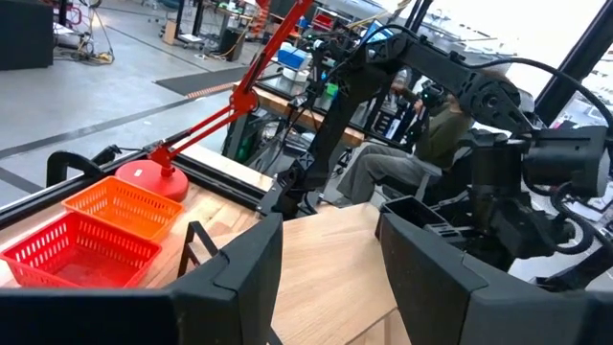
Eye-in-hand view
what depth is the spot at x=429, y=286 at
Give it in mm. I'd estimate 72 millimeters.
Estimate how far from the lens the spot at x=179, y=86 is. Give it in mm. It's roughly 3840 millimeters from the lens.
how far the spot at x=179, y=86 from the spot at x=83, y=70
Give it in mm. About 977 millimeters.
